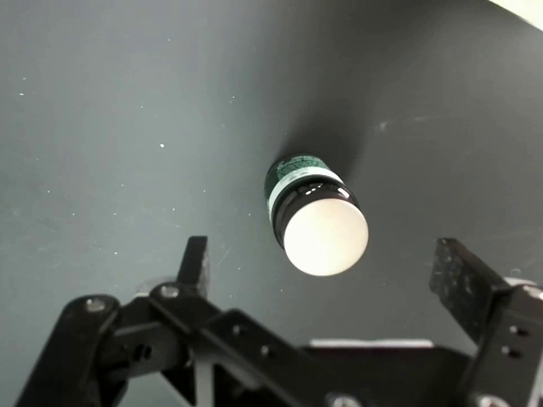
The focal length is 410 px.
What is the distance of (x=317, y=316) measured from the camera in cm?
43.4

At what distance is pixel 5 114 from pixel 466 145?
0.40 metres

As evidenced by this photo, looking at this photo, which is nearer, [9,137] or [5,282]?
[9,137]

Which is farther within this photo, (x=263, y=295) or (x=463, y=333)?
(x=463, y=333)

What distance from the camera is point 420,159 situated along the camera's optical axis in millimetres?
386

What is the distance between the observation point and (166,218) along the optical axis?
0.38m

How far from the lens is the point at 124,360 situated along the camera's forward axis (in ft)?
0.36

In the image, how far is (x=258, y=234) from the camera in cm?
39.7

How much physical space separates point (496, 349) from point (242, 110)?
11.76 inches

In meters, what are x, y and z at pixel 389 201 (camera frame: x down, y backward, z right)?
(-0.002, -0.398, 0.111)

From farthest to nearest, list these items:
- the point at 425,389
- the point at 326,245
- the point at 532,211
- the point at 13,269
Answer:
the point at 532,211
the point at 13,269
the point at 326,245
the point at 425,389

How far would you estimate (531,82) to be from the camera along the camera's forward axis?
371 millimetres

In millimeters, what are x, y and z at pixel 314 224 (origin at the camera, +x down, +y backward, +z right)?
(14, -275, 28)

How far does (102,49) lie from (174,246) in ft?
0.60

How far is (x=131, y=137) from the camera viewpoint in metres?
0.36

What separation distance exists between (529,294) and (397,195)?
0.28 metres

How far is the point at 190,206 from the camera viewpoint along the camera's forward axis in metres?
0.38
